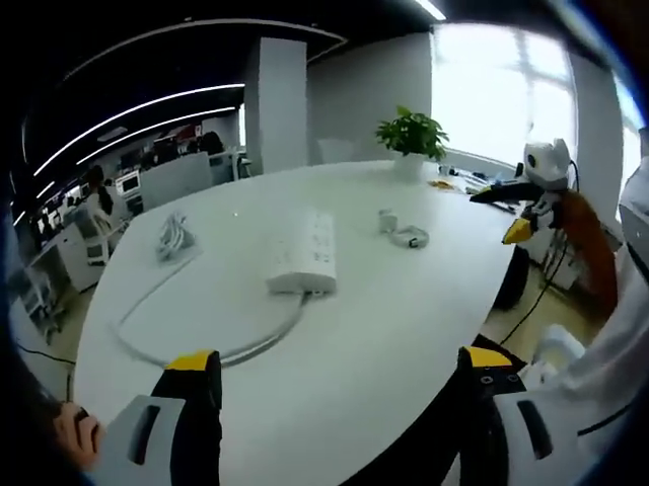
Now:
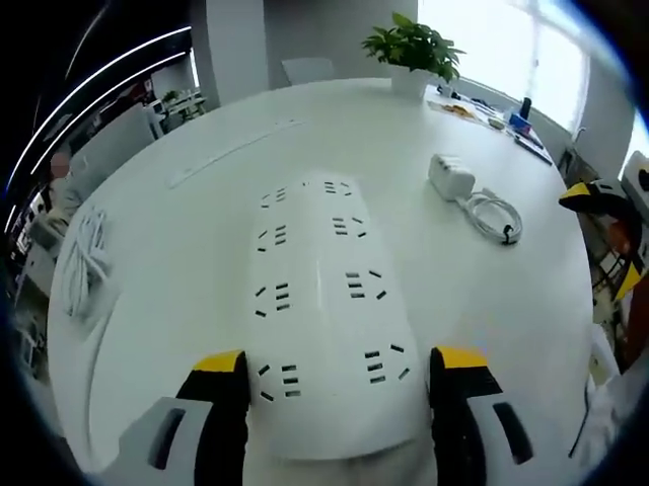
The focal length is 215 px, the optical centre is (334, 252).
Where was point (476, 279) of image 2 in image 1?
[381, 257]
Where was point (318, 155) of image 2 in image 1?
[323, 212]
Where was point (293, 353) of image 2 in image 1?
[292, 252]
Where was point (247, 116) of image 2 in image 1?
[285, 185]
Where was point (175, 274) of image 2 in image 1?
[243, 246]
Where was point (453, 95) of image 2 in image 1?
[451, 172]
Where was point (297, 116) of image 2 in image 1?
[317, 190]
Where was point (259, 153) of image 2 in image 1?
[291, 208]
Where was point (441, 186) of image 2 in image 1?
[379, 224]
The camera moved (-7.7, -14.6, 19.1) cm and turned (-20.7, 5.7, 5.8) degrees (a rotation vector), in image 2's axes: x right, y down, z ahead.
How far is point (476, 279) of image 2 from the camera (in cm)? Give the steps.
In image 1: (381, 257)
Lens distortion: too large to triangulate
Estimated depth ≈ 14.5 cm
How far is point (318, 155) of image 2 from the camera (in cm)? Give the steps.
In image 1: (323, 212)
Lens distortion: too large to triangulate
Estimated depth ≈ 26.6 cm
